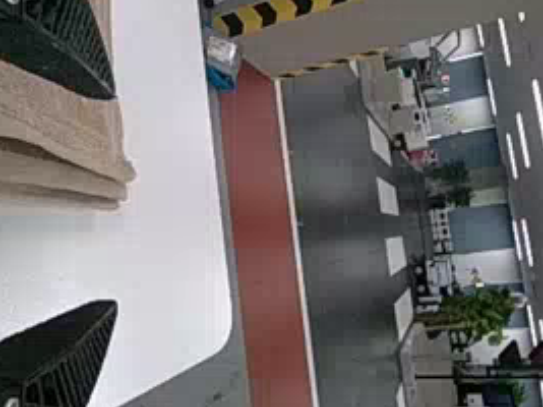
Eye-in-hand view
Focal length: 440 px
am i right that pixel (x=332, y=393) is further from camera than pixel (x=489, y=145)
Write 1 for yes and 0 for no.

0

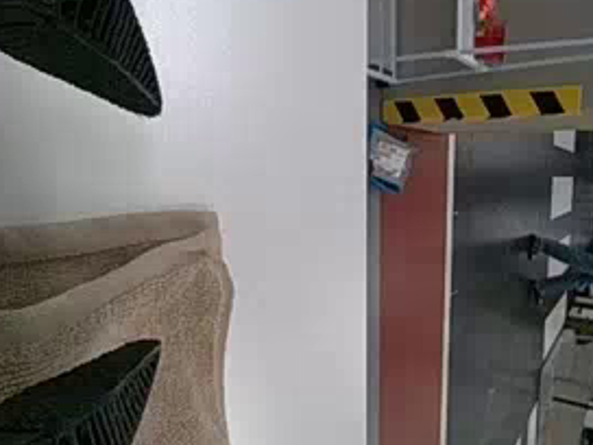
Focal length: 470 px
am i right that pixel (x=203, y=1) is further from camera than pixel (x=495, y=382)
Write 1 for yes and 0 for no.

0

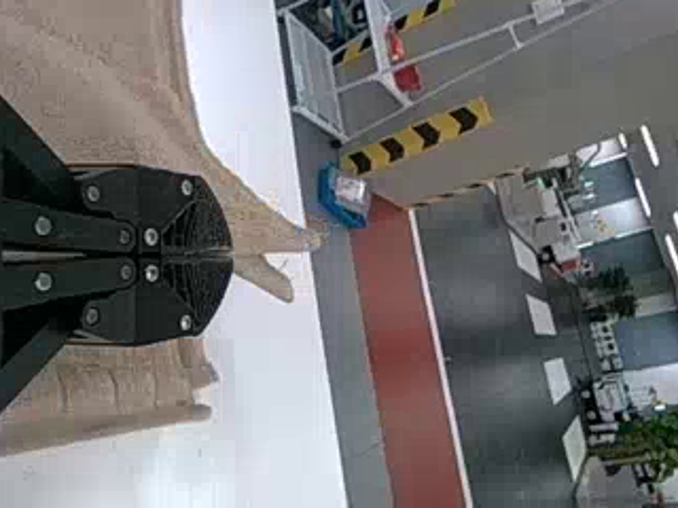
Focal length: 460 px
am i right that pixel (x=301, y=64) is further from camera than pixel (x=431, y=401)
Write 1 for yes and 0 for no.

0

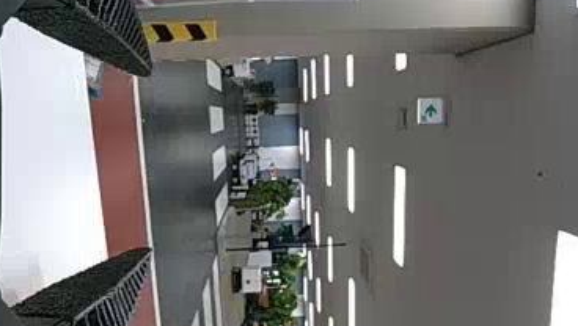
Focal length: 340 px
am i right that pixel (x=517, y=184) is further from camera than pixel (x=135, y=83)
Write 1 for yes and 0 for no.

0

